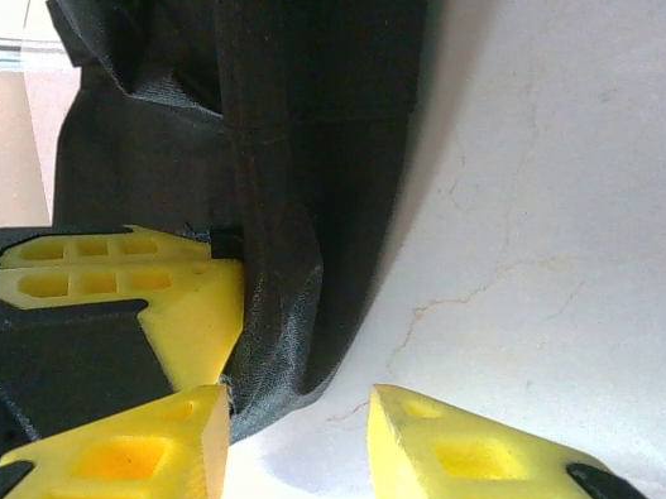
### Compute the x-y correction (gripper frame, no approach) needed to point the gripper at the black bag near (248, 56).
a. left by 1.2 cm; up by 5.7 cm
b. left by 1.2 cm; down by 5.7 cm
a.

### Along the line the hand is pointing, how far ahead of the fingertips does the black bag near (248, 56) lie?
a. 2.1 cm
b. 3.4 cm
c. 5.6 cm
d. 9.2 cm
c.

